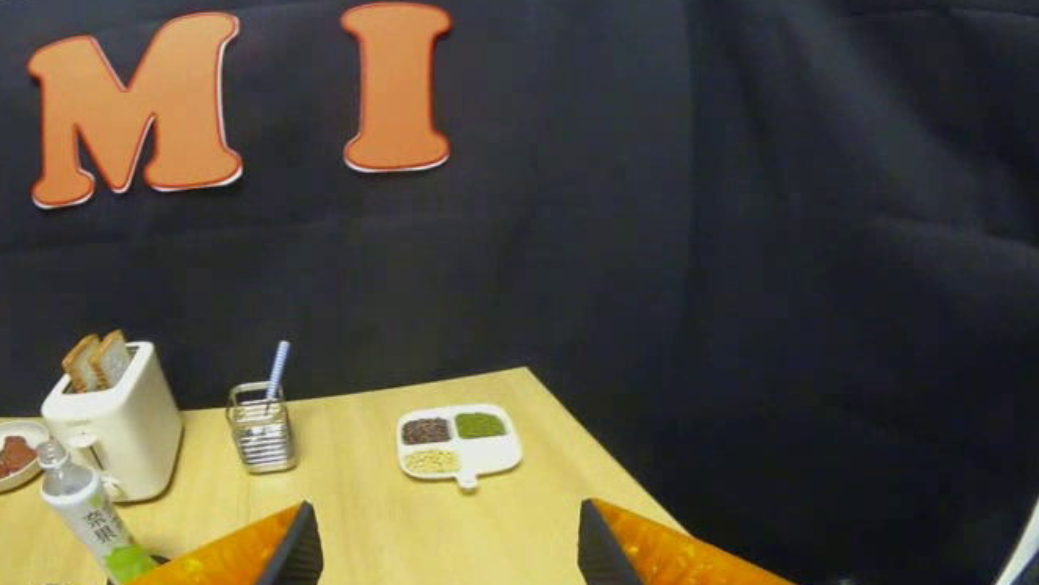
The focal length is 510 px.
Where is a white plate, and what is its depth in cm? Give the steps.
Position in the image: (489, 455)
Edge pixels: (398, 455), (517, 441)
Size in pixels = sqrt((517 - 398)**2 + (455 - 441)**2) = 120 px
Actual size ~ 14.8 cm
Depth = focal length * actual size / size in pixels = 510 * 14.8 / 120 = 62.9 cm
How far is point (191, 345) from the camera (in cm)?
74.6
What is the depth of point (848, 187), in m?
0.585
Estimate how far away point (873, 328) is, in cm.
57.6
